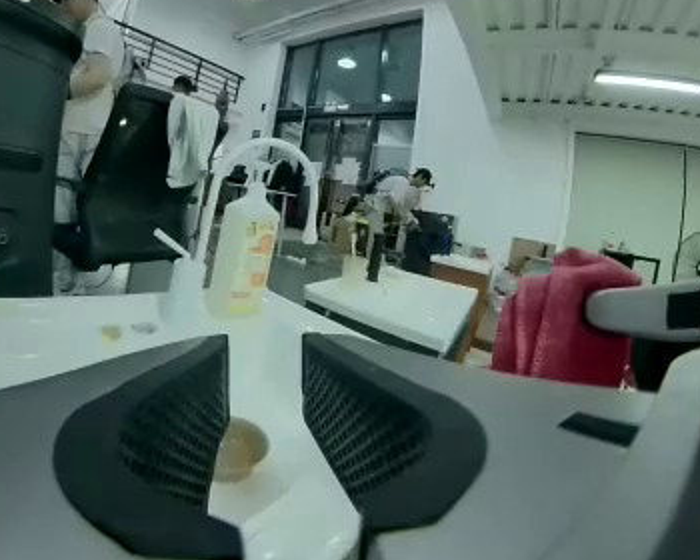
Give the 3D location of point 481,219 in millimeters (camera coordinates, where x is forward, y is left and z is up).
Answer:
(4574, -1991, 830)

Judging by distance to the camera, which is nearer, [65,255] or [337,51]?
[65,255]

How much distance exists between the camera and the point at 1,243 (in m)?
0.35

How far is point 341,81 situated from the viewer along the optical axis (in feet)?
17.80

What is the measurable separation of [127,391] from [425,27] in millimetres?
6161

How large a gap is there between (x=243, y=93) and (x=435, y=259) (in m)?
6.19

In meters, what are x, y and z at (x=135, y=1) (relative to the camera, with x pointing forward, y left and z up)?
(2.956, 3.659, 4.926)

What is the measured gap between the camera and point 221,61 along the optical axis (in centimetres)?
506.7

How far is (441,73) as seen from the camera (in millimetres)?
4329

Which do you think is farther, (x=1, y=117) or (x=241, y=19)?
(x=241, y=19)

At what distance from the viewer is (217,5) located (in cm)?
432.8

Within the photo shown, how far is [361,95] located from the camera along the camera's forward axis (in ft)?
17.44

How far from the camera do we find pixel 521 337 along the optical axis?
211 mm

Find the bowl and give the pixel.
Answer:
[245,445]

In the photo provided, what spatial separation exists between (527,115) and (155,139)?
5.11 meters

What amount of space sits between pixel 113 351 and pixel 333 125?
20.481ft

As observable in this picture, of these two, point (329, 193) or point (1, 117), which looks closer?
point (1, 117)

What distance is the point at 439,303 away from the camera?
1.10 m
